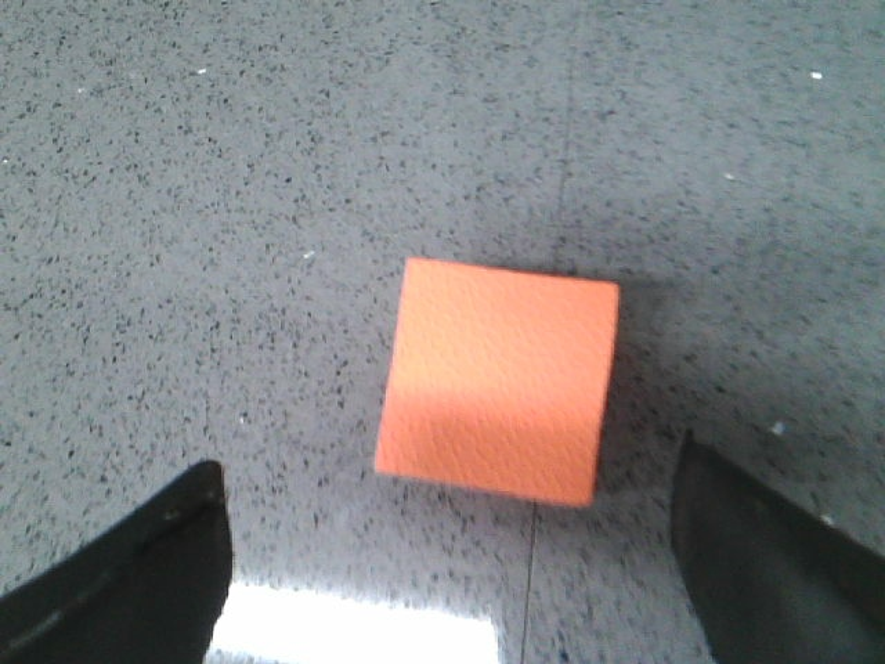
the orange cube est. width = 5.9 cm.
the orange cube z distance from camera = 18.7 cm.
